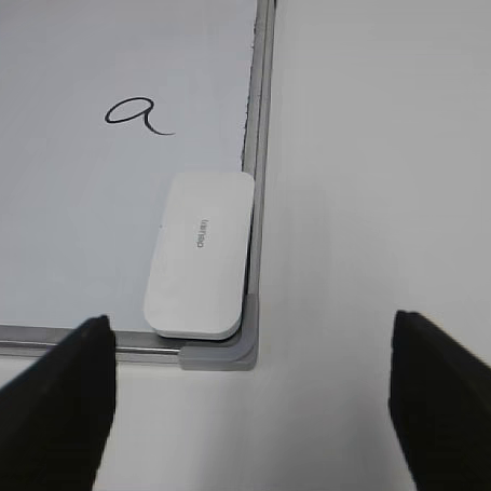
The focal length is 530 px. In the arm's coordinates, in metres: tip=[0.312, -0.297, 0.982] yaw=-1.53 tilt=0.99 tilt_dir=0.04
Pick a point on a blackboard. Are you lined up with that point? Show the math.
Blackboard: at (38, 215)
Where the gripper would land, going straight down: (245, 485)
Gap right in the picture ≈ -0.157 m
Gap up in the picture ≈ 0.193 m
Picture right, in the arm's axes = (cos(yaw), sin(yaw)) = (cos(-1.53), sin(-1.53)) = (0.041, -0.999)
Picture up, in the arm's axes = (-sin(yaw), cos(yaw)) = (0.999, 0.041)
Move = gap right × picture right + gap up × picture up = -0.157 × (0.041, -0.999) + 0.193 × (0.999, 0.041) = (0.186, 0.165) m
New position = tip + move = (0.312, -0.297) + (0.186, 0.165) = (0.498, -0.132) m
Length of the move = √(0.186² + 0.165²) = 0.249 m
Lined up (within 0.02 m)? 0.249 ≥ 0.02, so no
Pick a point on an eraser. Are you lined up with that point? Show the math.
Eraser: at (200, 256)
Where the gripper would land, going straight down: (245, 485)
Gap right in the picture ≈ -0.030 m
Gap up in the picture ≈ 0.133 m
Picture right, in the arm's axes = (cos(yaw), sin(yaw)) = (cos(-1.53), sin(-1.53)) = (0.041, -0.999)
Picture up, in the arm's axes = (-sin(yaw), cos(yaw)) = (0.999, 0.041)
Move = gap right × picture right + gap up × picture up = -0.030 × (0.041, -0.999) + 0.133 × (0.999, 0.041) = (0.132, 0.035) m
New position = tip + move = (0.312, -0.297) + (0.132, 0.035) = (0.444, -0.262) m
Length of the move = √(0.132² + 0.035²) = 0.137 m
Lined up (within 0.02 m)? 0.137 ≥ 0.02, so no
